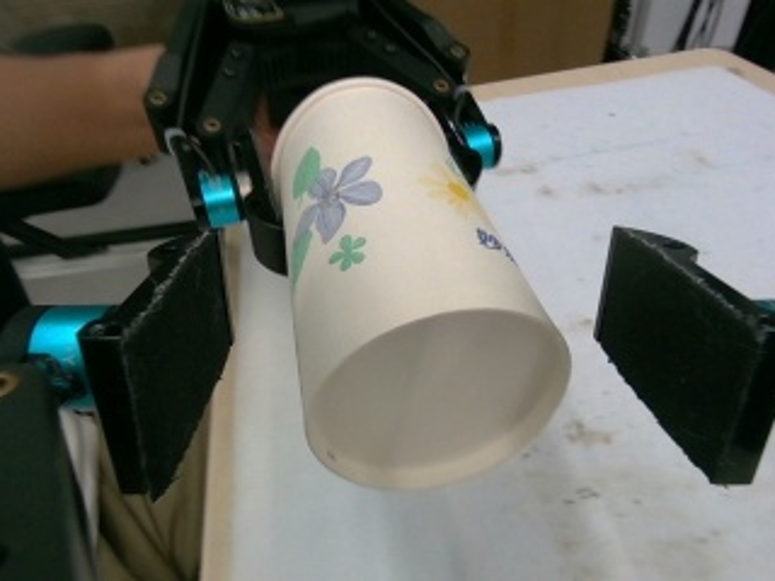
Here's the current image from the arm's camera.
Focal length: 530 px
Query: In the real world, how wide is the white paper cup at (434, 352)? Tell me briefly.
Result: The white paper cup at (434, 352) measures 4.2 centimetres across.
